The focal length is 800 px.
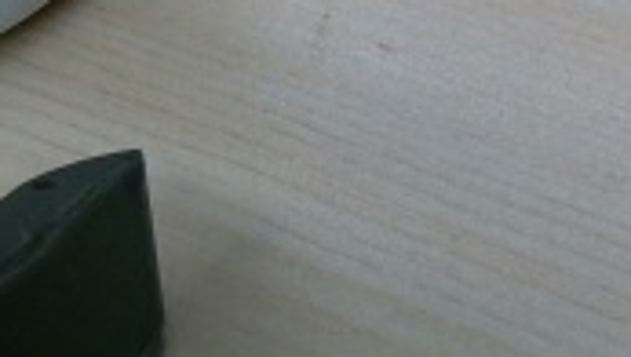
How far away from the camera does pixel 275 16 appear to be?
121 mm

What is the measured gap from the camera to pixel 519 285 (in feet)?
0.323

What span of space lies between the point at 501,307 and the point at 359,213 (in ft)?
0.073

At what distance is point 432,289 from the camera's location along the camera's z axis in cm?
10.0

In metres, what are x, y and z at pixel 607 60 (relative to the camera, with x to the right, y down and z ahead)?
(0.042, -0.017, 0.109)

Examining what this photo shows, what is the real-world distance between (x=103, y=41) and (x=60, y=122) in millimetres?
14

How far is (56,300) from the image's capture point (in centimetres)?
6.8

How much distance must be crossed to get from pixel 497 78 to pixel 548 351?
39mm

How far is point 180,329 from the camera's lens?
0.104 m

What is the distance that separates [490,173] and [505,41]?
21mm

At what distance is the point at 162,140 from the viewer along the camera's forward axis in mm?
116

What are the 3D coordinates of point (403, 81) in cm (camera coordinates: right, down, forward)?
(1.3, -1.4, 11.3)

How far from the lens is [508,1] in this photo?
0.116 meters

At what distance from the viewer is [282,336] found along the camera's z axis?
0.102 m

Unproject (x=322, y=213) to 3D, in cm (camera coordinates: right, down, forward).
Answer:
(0.1, 0.4, 10.7)

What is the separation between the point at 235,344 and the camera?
102mm

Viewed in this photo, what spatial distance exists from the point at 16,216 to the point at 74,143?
0.048 m

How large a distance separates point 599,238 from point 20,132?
8.1cm
